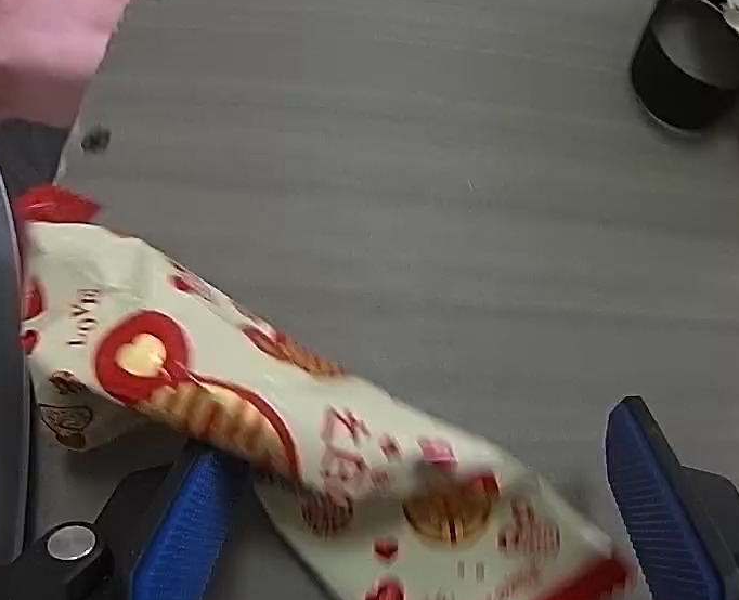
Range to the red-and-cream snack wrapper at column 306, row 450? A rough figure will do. I'd estimate 4 in.
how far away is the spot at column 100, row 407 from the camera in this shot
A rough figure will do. About 4 in from the camera.
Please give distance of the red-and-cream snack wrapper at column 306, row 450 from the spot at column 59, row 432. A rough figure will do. ~2 in
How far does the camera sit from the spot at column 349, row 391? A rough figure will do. 4 in, roughly.
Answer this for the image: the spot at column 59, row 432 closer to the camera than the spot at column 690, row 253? Yes.
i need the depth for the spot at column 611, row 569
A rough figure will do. The depth is 5 in.
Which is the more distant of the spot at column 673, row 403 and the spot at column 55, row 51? The spot at column 55, row 51, it's more distant.
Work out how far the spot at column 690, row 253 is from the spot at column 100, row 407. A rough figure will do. Estimated: 6 in.
